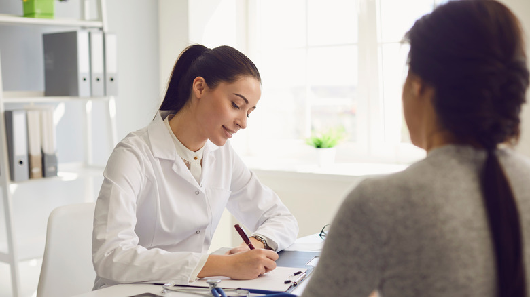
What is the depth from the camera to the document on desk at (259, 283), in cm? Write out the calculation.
Opposite edges: (198, 279), (304, 279)
True size across the view: about 25.2 cm
Apparent size = 304 - 198 = 106 px
Focal length: about 530 px
Distance = focal length * true size / apparent size = 530 * 25.2 / 106 = 126.0 cm
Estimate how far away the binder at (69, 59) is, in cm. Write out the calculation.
Opposite edges: (66, 31), (66, 96)
True size across the view: about 30.0 cm
Apparent size = 96 - 31 = 65 px
Distance = focal length * true size / apparent size = 530 * 30.0 / 65 = 244.6 cm
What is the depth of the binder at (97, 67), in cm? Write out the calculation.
Opposite edges: (95, 30), (97, 96)
True size across the view: about 31.5 cm
Apparent size = sqrt((97 - 95)^2 + (96 - 30)^2) = 66 px
Distance = focal length * true size / apparent size = 530 * 31.5 / 66 = 253.0 cm
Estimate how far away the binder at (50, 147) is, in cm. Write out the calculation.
Opposite edges: (47, 108), (50, 177)
True size across the view: about 31.0 cm
Apparent size = sqrt((50 - 47)^2 + (177 - 108)^2) = 69 px
Distance = focal length * true size / apparent size = 530 * 31.0 / 69 = 238.1 cm
